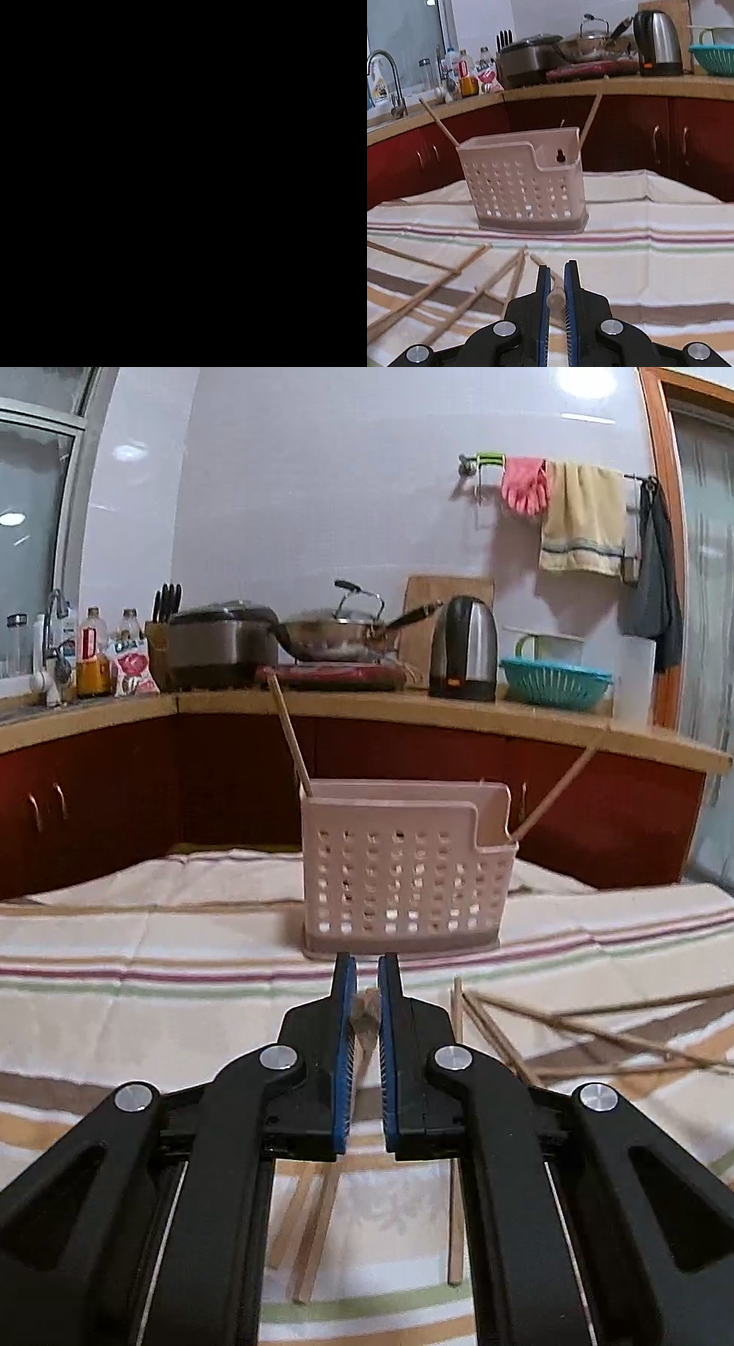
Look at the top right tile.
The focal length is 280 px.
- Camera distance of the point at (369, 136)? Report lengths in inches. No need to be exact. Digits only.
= 31
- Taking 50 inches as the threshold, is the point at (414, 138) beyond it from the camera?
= no
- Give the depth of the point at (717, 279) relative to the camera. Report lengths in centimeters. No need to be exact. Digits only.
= 27
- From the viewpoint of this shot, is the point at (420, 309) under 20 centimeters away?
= no
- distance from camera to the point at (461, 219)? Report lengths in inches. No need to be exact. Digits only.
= 20
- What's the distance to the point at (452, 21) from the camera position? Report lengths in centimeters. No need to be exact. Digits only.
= 146
